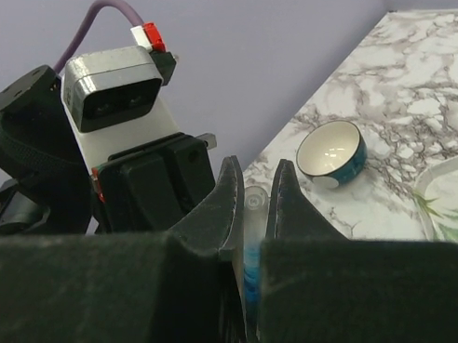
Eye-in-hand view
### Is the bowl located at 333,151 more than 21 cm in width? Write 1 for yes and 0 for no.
0

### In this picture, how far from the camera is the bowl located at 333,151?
61.2 cm

